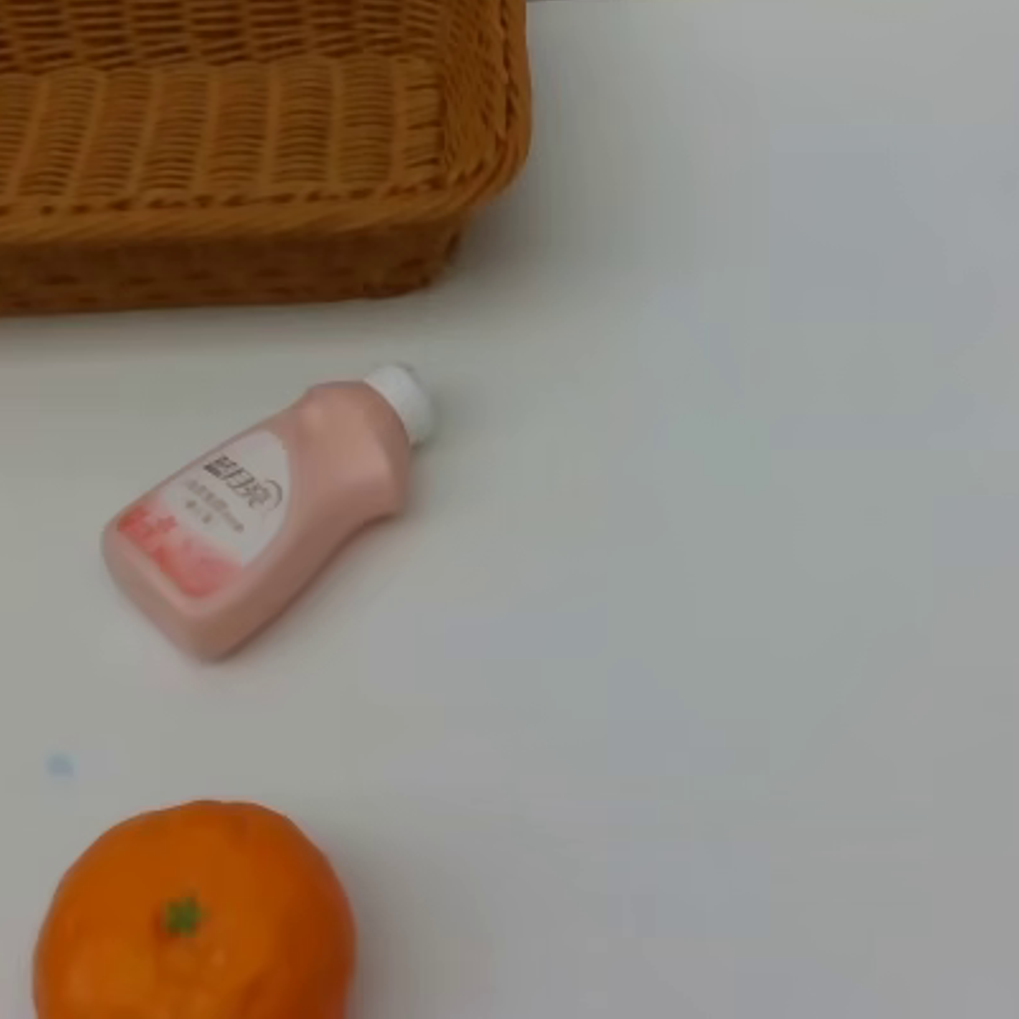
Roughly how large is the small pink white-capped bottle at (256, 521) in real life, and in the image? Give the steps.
Real size ≈ 11.3 cm
Endpoints: (140, 608), (425, 395)
Size in the image = √((425 − 140)² + (608 − 395)²) = 356 px
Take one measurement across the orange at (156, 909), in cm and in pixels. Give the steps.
Real size ≈ 6.8 cm
Endpoints: (52, 909), (349, 909)
Size in the image = 349 − 52 = 297 px
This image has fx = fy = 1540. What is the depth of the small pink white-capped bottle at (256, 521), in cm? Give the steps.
Depth = focal length × real size ÷ size in the image = 1540 × 11.3 ÷ 356 = 48.9 cm
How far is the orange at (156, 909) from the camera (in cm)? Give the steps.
Depth = focal length × real size ÷ size in the image = 1540 × 6.8 ÷ 297 = 35.3 cm
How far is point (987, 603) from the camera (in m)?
0.457
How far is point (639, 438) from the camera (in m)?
0.508
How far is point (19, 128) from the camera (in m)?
0.633
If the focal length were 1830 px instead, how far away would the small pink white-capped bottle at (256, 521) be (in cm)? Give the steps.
Depth = focal length × real size ÷ size in the image = 1830 × 11.3 ÷ 356 = 58.1 cm
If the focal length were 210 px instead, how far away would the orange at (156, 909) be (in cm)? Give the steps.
Depth = focal length × real size ÷ size in the image = 210 × 6.8 ÷ 297 = 4.8 cm
